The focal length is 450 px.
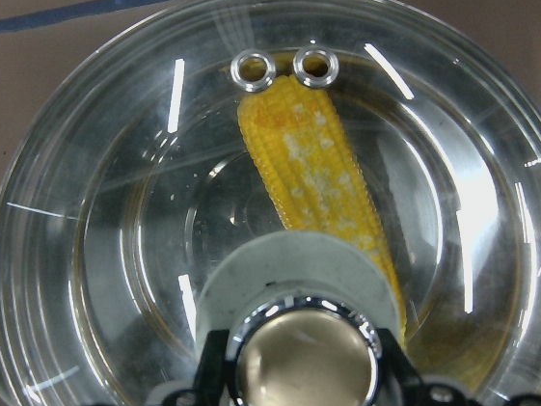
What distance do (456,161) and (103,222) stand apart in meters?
0.179

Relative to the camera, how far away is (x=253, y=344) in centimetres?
12.8

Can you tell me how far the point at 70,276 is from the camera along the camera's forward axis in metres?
0.207

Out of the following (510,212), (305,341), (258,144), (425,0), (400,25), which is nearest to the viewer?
(305,341)

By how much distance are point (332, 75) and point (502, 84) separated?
0.069 metres

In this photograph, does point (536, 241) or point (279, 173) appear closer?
point (536, 241)

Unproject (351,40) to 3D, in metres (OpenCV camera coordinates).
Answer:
(0.034, -0.067, 0.185)

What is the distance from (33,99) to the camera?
31.5cm

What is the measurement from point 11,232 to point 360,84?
0.168 m

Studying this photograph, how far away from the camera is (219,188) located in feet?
0.931

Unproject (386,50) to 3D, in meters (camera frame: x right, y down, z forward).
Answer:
(0.048, -0.063, 0.184)

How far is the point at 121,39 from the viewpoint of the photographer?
0.579 feet

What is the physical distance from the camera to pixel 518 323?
0.679 ft

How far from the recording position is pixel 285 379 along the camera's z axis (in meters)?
0.128

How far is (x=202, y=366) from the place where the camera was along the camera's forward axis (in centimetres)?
13.0

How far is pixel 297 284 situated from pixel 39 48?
273 millimetres

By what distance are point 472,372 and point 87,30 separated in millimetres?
316

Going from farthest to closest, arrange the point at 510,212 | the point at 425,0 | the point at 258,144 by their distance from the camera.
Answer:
the point at 425,0
the point at 258,144
the point at 510,212

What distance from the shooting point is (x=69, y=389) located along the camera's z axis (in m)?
0.200

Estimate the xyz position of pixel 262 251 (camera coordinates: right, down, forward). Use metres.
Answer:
(-0.003, 0.016, 0.151)

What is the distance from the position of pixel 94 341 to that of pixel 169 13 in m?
0.153

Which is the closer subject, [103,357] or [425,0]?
[103,357]

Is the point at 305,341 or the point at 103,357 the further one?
the point at 103,357
